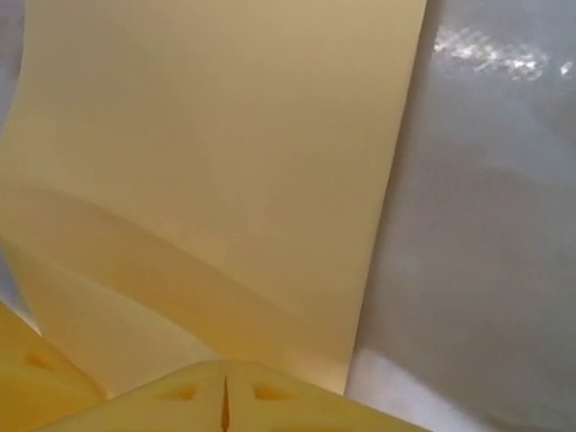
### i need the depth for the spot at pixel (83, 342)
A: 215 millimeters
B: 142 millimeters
B

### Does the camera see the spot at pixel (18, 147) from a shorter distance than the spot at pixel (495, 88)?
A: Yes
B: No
B

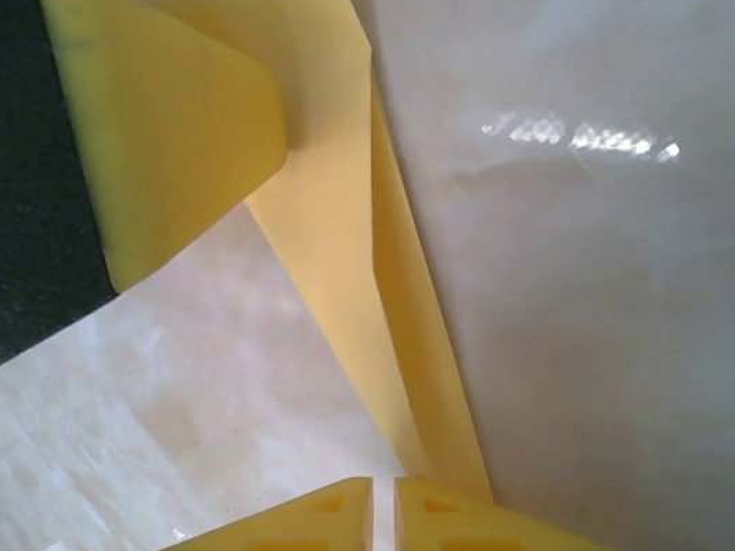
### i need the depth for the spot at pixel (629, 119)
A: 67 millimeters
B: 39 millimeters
A

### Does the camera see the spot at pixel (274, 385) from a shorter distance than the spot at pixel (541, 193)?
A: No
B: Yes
A

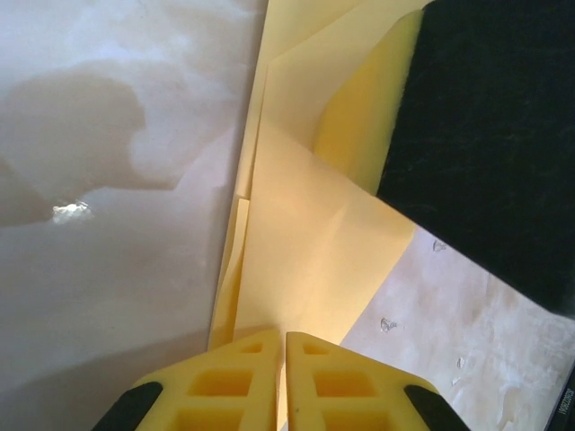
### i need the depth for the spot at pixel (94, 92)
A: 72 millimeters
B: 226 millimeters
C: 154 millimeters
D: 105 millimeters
A

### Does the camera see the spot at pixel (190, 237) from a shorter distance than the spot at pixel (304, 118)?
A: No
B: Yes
B

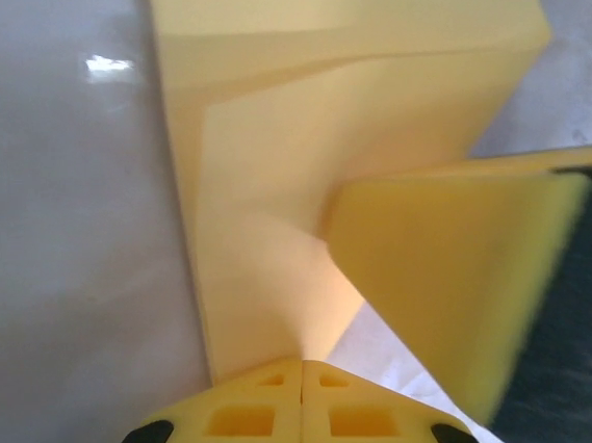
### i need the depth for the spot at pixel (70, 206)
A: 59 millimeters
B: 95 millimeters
A

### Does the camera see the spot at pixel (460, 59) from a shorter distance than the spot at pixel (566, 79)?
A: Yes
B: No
A

